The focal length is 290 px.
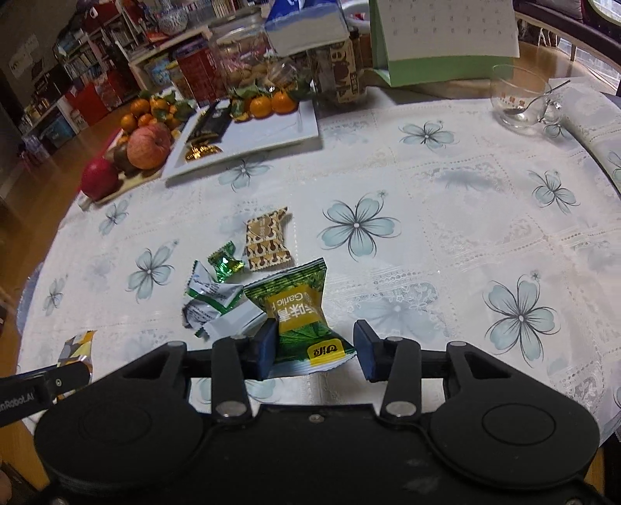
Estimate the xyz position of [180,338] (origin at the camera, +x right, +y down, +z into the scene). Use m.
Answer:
(-0.136, 0.082, 0.254)

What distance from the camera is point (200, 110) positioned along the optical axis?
19.89 inches

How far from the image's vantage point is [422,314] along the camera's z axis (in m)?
0.224

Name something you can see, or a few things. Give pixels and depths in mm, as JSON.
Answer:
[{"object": "small green candy", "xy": [225, 264], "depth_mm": 269}, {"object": "brown patterned packet", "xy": [268, 241], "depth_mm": 276}, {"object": "plain white packet", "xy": [229, 324], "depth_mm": 229}, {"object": "spoon", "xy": [516, 111], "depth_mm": 307}, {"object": "green garlic snack packet", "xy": [301, 311], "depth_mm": 138}, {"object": "white rectangular plate", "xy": [272, 132], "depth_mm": 412}]

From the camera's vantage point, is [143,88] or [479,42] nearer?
[479,42]

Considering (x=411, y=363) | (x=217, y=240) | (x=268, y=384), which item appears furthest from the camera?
(x=217, y=240)

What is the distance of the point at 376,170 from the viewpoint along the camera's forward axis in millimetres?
327

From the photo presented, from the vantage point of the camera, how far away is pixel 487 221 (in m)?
0.259

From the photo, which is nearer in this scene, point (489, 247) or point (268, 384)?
point (268, 384)

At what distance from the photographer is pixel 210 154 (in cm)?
39.2

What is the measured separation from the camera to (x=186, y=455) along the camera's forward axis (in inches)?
1.56

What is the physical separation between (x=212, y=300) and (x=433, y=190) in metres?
0.252

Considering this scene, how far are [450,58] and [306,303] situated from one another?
17.35 inches

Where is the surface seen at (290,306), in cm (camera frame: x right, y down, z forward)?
(-1.4, 2.5, 13.9)

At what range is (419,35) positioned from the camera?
1.031 feet

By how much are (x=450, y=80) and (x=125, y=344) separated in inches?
23.17

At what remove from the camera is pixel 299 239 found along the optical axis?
0.958 feet

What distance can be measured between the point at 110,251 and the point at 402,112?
488mm
